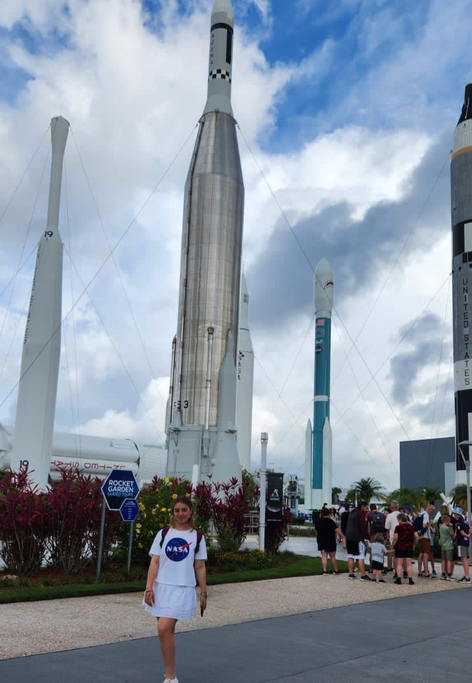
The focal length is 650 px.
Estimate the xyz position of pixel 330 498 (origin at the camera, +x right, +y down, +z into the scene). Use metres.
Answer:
(6.87, 11.45, 47.51)

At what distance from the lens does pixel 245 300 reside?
43115 millimetres

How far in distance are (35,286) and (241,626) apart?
54.9 ft

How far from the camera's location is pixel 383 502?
61.4m

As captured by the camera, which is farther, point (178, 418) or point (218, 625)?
point (178, 418)

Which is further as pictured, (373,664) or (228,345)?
(228,345)

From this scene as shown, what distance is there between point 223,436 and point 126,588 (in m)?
15.5

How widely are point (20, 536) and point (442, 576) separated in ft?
31.9

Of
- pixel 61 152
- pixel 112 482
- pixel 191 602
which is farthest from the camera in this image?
pixel 61 152

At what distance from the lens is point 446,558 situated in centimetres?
1533

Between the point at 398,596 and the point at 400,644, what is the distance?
15.6 ft

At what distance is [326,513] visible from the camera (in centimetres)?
1535

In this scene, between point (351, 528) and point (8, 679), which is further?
point (351, 528)

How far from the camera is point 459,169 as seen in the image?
44553mm

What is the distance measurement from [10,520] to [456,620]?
7846 mm

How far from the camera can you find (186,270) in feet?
92.6

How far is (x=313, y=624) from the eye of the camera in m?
8.66

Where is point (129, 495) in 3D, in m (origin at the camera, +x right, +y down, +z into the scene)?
(-2.01, 2.90, 12.30)

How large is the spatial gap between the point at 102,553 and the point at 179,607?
8.09 meters

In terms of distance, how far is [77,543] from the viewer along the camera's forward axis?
1262 cm

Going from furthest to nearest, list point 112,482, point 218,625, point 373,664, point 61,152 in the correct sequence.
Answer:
point 61,152, point 112,482, point 218,625, point 373,664

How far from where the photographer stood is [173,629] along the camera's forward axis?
17.2 ft

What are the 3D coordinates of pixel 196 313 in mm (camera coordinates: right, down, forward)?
(-1664, -1191, 27518)
